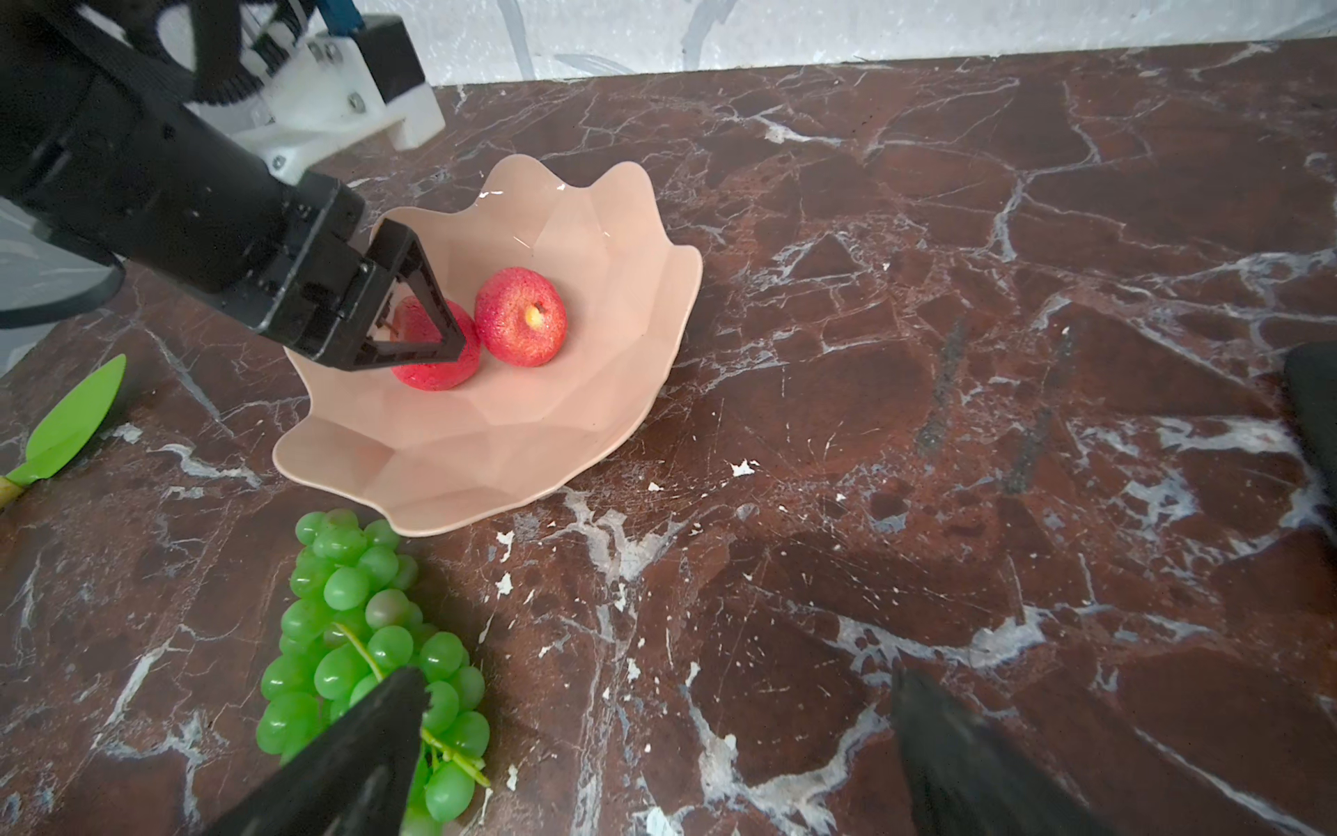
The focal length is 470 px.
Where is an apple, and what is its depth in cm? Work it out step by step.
Location: (517, 306)
Edges: (475, 317), (566, 317)
Size in the image = 566 - 475 = 91 px
Actual size ~ 5.4 cm
Distance from the camera = focal length * actual size / size in the image = 470 * 5.4 / 91 = 27.9 cm
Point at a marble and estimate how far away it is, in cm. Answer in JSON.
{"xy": [963, 448], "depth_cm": 24.4}
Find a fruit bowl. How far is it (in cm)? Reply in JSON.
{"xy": [439, 457], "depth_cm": 27.8}
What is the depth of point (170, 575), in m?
0.302
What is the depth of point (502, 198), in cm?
33.8
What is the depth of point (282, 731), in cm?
18.9
